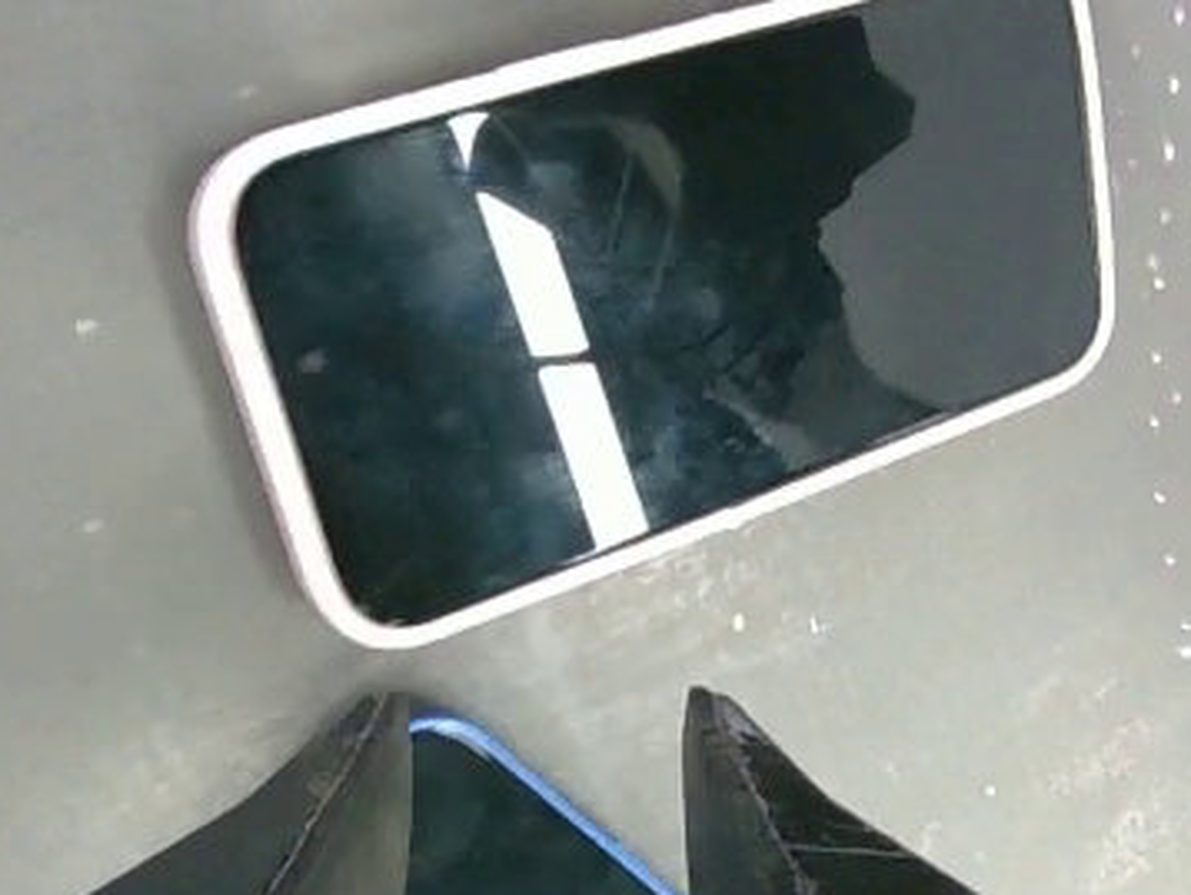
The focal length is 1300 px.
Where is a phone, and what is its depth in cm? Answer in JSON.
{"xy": [570, 311], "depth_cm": 19.4}
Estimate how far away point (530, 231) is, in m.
0.19
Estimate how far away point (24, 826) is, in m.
0.19
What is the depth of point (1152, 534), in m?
0.26
